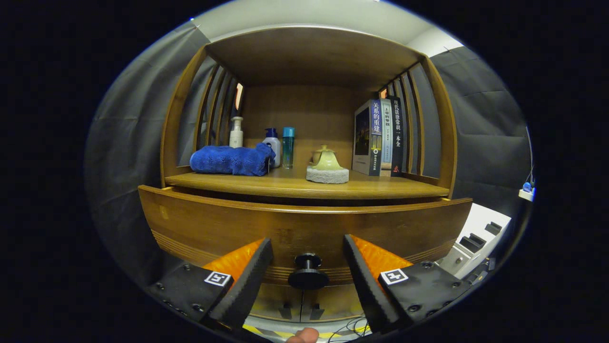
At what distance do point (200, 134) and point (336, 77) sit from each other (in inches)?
19.28

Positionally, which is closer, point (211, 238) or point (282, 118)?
point (211, 238)

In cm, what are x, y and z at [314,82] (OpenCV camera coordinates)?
(2.1, -39.9, 49.4)

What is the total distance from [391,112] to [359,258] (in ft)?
1.36

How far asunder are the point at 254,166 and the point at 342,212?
201 mm

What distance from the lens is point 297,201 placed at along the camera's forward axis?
19.7 cm

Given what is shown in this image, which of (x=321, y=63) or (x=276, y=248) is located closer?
(x=276, y=248)

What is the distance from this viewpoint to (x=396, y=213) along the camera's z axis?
154 millimetres

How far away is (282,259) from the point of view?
156mm

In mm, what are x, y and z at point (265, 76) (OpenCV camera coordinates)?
(-157, -404, 435)

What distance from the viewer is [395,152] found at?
0.37 metres

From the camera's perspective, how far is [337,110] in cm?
52.8

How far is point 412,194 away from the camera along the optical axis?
196 millimetres

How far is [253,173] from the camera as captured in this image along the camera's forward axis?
0.29 m

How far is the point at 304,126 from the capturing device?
0.54 meters

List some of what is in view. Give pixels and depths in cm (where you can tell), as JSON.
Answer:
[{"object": "round black knob", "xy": [308, 272]}, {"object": "countertop", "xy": [304, 186], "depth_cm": 21.6}, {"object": "folded blue towel", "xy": [232, 160], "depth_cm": 27.4}, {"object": "stone coaster", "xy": [327, 176], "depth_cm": 25.0}]

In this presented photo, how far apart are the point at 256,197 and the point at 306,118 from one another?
17.20 inches

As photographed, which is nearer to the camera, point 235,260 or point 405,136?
point 235,260
